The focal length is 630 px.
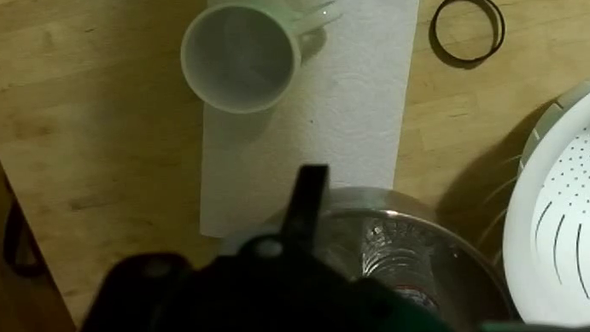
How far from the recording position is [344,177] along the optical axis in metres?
0.580

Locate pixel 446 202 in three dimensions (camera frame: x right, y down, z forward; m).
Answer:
(0.143, 0.035, 0.580)

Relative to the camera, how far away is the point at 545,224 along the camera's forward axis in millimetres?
542

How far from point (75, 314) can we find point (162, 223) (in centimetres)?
13.3

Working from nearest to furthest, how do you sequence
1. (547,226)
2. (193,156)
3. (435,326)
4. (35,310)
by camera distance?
1. (435,326)
2. (547,226)
3. (193,156)
4. (35,310)

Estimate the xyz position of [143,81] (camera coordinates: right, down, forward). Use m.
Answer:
(-0.130, -0.074, 0.559)

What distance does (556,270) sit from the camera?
513mm

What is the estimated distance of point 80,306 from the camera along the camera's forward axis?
650mm

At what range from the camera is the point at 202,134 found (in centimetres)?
57.5

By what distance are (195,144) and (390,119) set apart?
0.176m

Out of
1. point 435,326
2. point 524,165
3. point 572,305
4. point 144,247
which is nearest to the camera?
point 435,326

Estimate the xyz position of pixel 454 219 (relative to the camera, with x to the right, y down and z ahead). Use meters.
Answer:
(0.152, 0.051, 0.586)

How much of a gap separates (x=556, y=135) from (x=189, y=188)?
0.339 m

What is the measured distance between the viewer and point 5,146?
593mm

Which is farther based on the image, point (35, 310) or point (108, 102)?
point (35, 310)

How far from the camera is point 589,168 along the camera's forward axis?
1.792ft

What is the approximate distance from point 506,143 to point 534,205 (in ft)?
0.498

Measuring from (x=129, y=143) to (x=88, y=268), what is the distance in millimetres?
137

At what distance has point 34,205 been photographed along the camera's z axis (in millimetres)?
614

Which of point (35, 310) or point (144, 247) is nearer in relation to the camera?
point (144, 247)

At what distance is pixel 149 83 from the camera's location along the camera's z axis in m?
0.560

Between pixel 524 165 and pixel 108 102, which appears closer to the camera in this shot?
pixel 524 165

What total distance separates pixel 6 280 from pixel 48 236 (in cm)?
119.2
